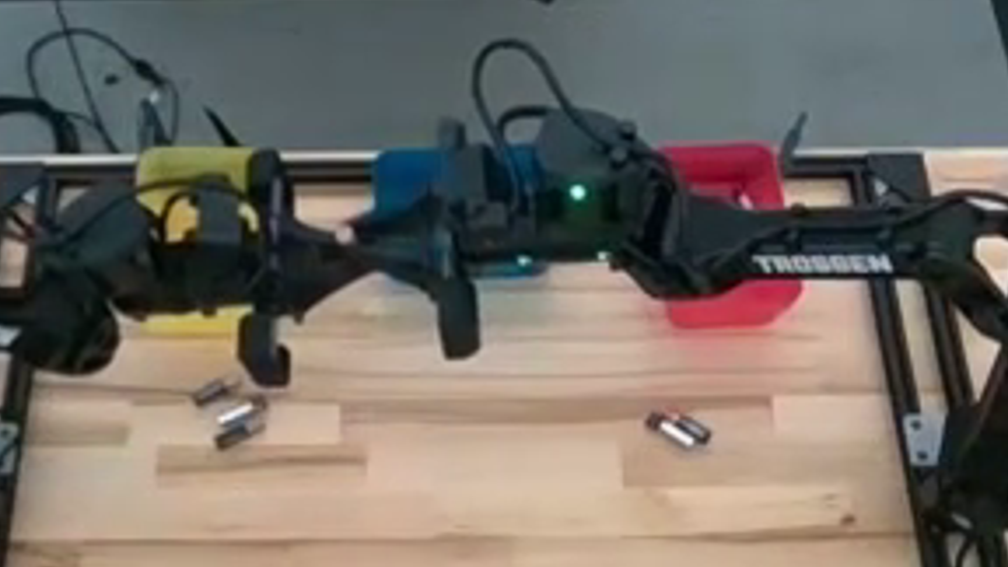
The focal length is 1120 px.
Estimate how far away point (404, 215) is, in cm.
85.0
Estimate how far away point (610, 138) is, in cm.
75.1
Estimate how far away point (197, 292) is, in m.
0.859
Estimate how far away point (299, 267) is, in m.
0.849
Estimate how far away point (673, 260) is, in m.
0.789
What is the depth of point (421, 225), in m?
0.867
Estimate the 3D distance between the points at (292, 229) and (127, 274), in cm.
12.8
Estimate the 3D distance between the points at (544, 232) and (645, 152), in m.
0.104
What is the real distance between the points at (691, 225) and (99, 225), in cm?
42.1
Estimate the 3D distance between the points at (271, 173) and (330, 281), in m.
0.099
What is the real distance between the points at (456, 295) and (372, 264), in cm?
8.7
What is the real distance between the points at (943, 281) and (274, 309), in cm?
46.9
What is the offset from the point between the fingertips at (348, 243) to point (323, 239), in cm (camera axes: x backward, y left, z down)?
-1.1, 2.0, -0.4
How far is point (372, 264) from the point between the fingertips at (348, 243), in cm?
2.8
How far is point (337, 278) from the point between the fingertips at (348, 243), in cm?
2.9
